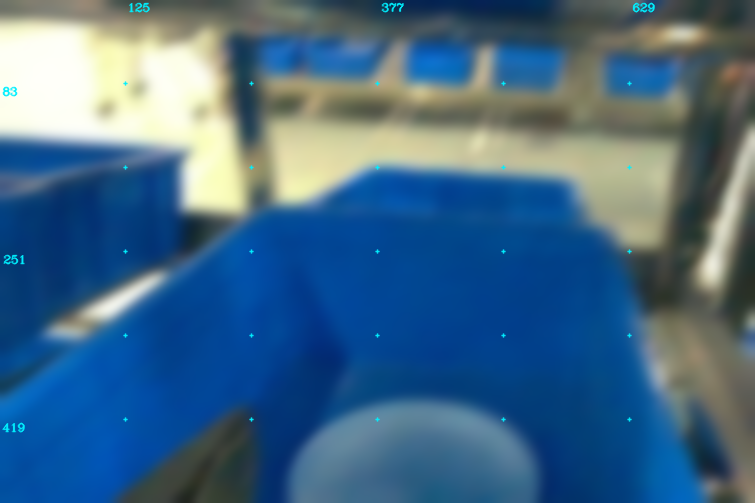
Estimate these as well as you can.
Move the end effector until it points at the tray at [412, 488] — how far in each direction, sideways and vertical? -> Left by 6.0 centimetres, down by 32.7 centimetres.
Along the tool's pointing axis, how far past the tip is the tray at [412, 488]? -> Roughly 29.1 centimetres.
